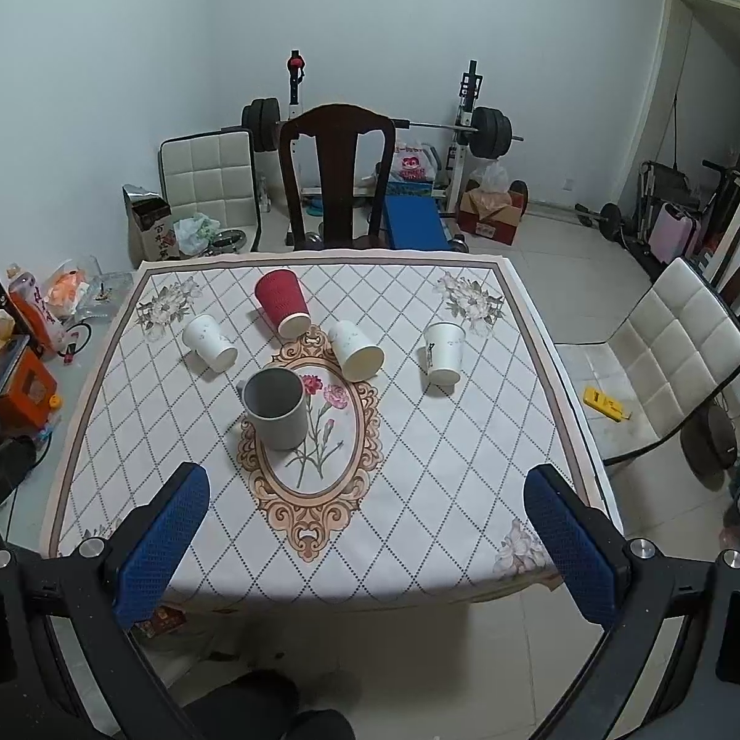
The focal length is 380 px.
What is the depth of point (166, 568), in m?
0.082
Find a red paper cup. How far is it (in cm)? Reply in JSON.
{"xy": [283, 301], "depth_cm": 65.2}
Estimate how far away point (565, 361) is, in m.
1.088
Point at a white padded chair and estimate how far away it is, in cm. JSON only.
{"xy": [671, 358], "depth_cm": 85.6}
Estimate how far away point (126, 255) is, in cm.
112.8
